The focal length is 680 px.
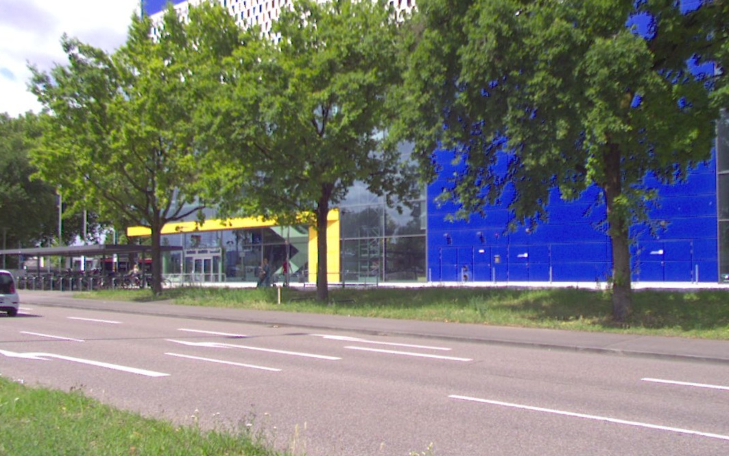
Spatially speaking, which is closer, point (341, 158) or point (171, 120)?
point (341, 158)

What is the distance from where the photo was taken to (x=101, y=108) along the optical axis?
33270 mm

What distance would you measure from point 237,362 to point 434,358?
144 inches

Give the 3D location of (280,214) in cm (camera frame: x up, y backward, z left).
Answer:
(49, -2599, 319)

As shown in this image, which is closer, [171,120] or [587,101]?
[587,101]

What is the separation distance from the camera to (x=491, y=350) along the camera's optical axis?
14.4 m

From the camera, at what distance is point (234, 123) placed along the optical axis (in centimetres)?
2311

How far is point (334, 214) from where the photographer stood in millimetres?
27056

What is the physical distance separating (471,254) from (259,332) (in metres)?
24.6

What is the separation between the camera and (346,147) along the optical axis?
80.7 feet

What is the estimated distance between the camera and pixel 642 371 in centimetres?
1112

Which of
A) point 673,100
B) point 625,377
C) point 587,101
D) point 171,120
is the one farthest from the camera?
point 171,120

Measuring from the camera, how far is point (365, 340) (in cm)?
1635

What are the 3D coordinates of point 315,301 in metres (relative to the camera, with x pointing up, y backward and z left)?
(-2.85, -27.05, 1.95)

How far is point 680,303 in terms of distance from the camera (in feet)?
70.5

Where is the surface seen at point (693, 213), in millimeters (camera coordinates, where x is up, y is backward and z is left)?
(697, -33224, -15999)

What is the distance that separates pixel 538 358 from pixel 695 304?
1071 centimetres

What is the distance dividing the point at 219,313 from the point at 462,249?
19.4m

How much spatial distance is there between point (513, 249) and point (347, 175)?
1506cm

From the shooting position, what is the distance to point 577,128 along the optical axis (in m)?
16.2

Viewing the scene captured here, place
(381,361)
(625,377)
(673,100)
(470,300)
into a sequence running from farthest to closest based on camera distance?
(470,300) → (673,100) → (381,361) → (625,377)

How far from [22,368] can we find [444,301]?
17.3m

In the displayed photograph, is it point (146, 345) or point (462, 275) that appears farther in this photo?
point (462, 275)
